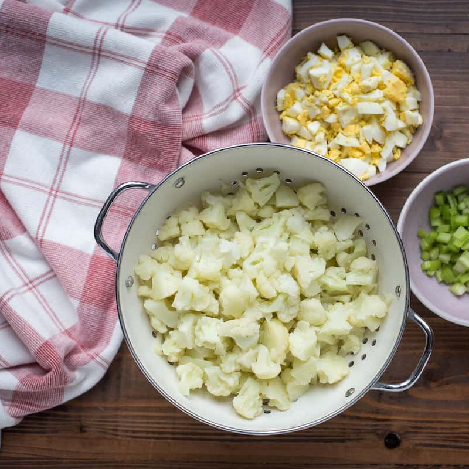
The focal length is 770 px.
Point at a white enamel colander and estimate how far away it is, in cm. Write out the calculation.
Location: (339, 203)
Edges: (119, 186), (415, 380)
Apparent size = sqrt((415 - 119)**2 + (380 - 186)**2) = 354 px
Real size ~ 27.9 cm
Distance from the camera = focal length * real size / apparent size = 770 * 27.9 / 354 = 60.7 cm
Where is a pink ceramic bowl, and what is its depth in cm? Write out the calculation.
Location: (359, 35)
Edges: (276, 57), (432, 104)
Apparent size = sqrt((432 - 276)**2 + (104 - 57)**2) = 163 px
Real size ~ 14.1 cm
Distance from the camera = focal length * real size / apparent size = 770 * 14.1 / 163 = 66.6 cm
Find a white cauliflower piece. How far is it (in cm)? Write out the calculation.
Location: (275, 339)
Edges: (271, 319), (280, 362)
Apparent size = sqrt((280 - 271)**2 + (362 - 319)**2) = 44 px
Real size ~ 3.4 cm
Distance from the camera = focal length * real size / apparent size = 770 * 3.4 / 44 = 59.5 cm
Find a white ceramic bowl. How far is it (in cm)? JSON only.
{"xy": [468, 301], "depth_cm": 67.7}
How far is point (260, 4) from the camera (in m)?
0.682
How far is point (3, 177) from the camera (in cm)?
66.2
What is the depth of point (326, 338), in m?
0.610
